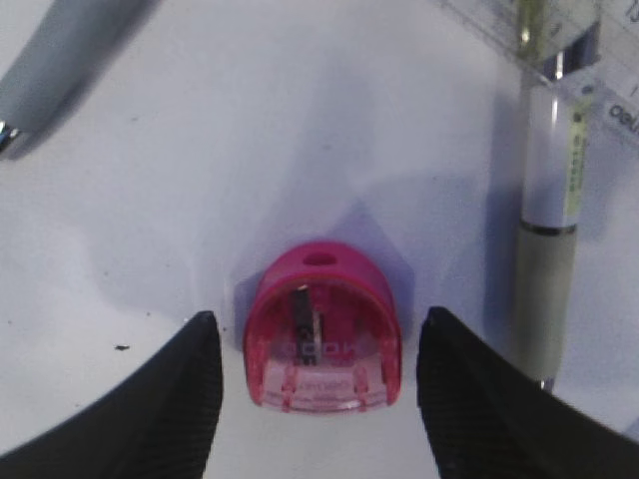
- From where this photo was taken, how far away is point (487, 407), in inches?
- 3.1 in
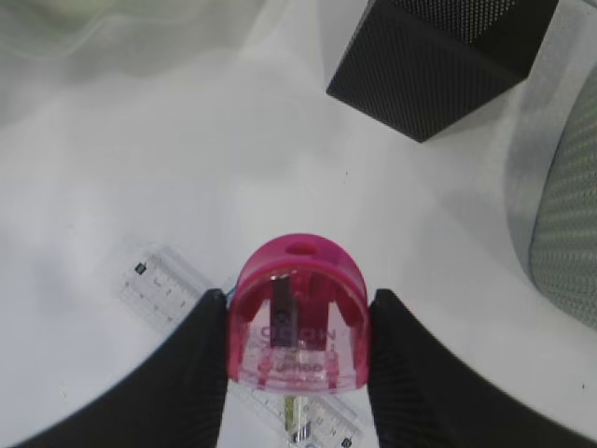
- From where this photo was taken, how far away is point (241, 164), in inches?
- 11.0 in
